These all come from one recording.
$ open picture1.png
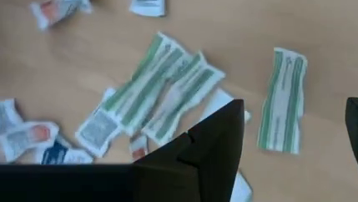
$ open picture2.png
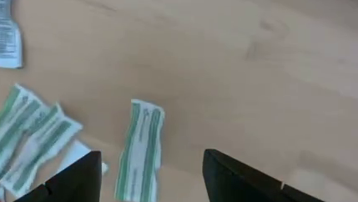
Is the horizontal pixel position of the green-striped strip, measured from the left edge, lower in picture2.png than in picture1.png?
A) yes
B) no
A
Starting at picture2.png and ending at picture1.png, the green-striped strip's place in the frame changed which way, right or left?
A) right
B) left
A
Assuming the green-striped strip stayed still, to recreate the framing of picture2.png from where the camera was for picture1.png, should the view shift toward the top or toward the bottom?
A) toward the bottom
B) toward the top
B
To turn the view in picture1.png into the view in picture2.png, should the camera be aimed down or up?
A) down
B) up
B
